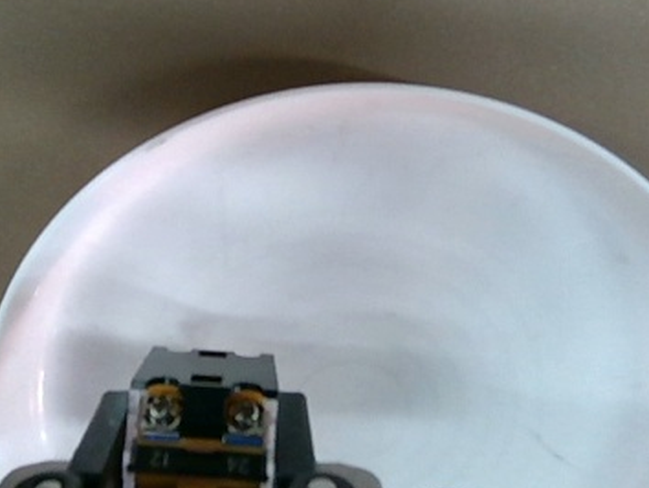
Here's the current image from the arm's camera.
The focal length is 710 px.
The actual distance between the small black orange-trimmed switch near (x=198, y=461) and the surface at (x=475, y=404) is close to 9.4 cm.
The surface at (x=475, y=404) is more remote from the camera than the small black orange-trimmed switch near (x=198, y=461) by 7.1 cm.
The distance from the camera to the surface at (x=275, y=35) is 15.9 cm.
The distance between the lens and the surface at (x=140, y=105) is 16.4 cm.
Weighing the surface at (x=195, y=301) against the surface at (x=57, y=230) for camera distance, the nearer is the surface at (x=57, y=230).
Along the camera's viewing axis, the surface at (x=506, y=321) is 18.6 cm out.
